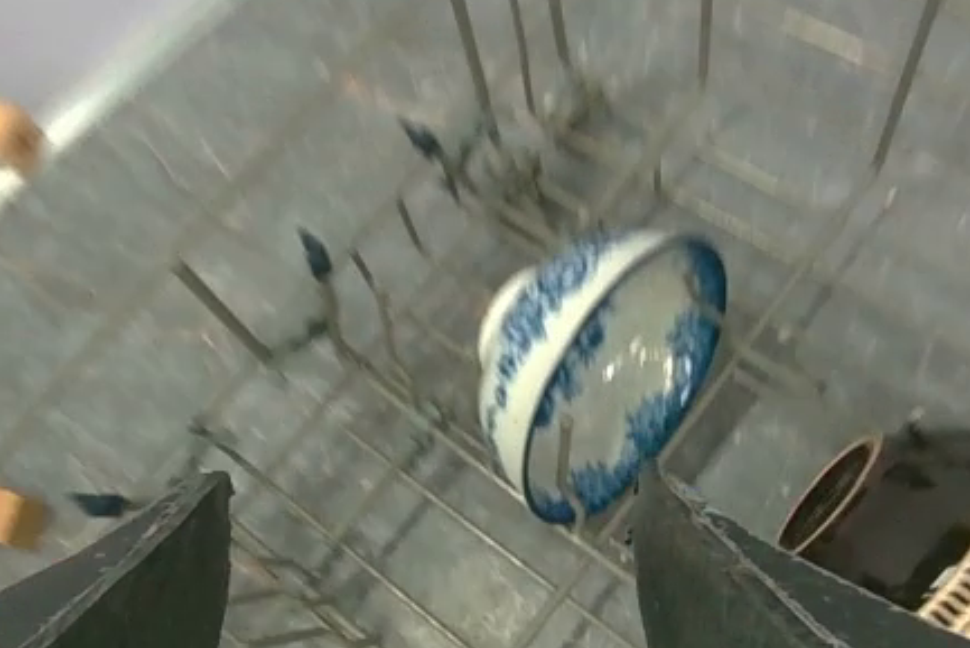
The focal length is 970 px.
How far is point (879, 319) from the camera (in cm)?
43.0
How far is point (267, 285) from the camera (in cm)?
50.5
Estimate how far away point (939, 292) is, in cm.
42.8
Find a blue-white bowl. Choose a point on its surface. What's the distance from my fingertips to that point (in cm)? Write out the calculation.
Where the fingertips would meet: pixel (430, 491), depth ≈ 15.0 cm
Blue-white bowl: pixel (567, 312), depth ≈ 31.9 cm
Forward = object depth - fingertip depth = 31.9 - 15.0 = 16.9 cm
Right of the fingertips ≈ 4.3 cm
Down from the fingertips ≈ -4.0 cm
Distance = √(forward² + right² + down²) = √(16.9² + 4.3² + (-4.0)²) = 17.9 cm
